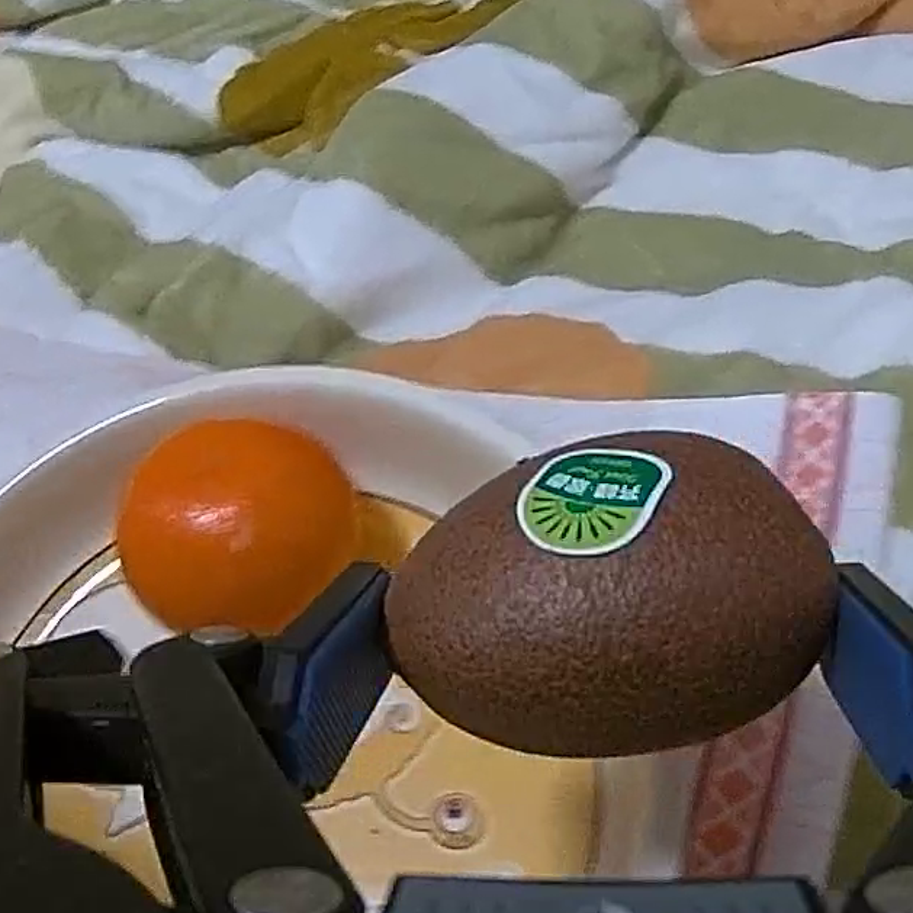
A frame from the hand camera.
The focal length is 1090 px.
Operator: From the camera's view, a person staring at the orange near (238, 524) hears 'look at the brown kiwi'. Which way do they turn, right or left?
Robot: right
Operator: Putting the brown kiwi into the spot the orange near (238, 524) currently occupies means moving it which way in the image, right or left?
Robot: left
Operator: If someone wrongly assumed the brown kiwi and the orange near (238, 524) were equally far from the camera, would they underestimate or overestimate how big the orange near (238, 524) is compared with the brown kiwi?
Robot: underestimate
